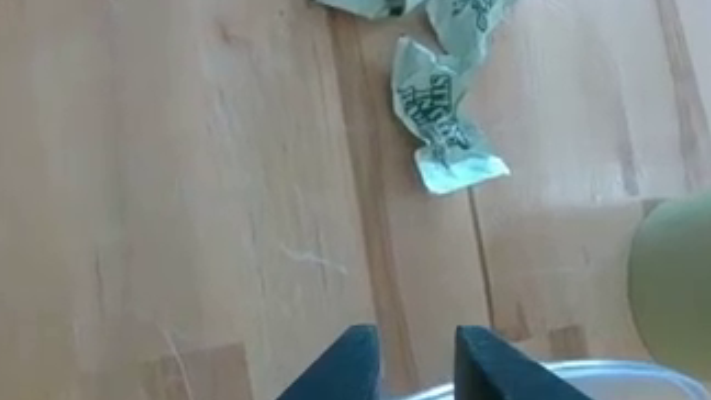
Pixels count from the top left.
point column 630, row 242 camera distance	11 inches
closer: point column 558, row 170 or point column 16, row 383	point column 16, row 383
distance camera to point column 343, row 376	3 inches
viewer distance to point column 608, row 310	11 inches
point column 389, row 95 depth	9 inches
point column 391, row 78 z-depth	9 inches
